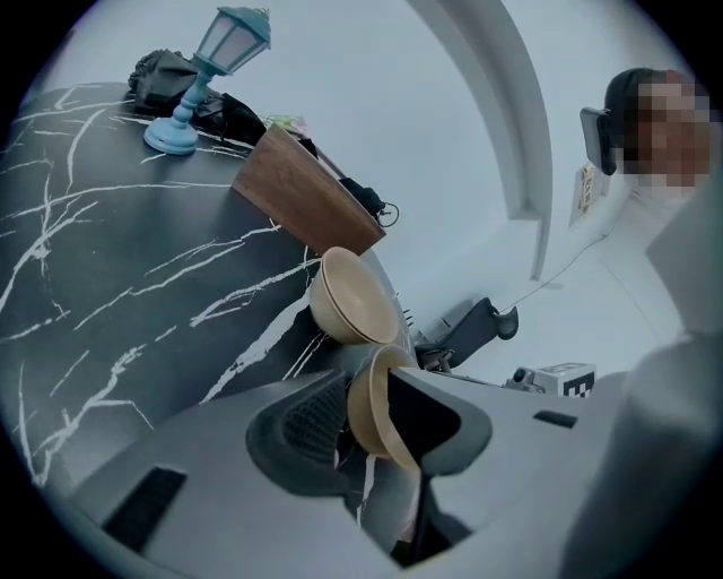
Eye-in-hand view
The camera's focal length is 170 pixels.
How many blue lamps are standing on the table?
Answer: Just one
hey which is further back, the spot at (319, 310) or the brown box at (305, 193)
Answer: brown box at (305, 193)
How far is the brown box at (305, 193) from the spot at (323, 284)? Answer in cm. Just the number.
Answer: 12.3
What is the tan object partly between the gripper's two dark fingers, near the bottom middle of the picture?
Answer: A tan bowl
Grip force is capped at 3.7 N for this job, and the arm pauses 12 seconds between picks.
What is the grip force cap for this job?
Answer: 3.7 N
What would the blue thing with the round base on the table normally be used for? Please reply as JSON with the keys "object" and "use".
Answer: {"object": "lantern-style lamp", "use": "giving light or decorating a room"}
